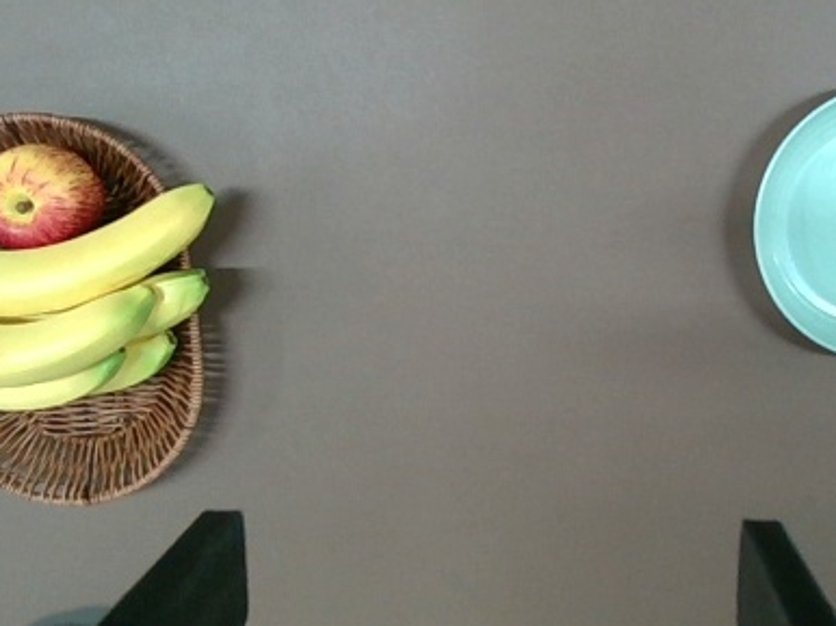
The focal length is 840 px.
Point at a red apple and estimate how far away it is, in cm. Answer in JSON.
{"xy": [35, 196], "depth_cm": 53.1}
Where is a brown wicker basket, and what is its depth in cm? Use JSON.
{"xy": [89, 451], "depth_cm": 61.4}
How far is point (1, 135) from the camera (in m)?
0.566
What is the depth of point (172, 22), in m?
0.584
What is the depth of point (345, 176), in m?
0.602
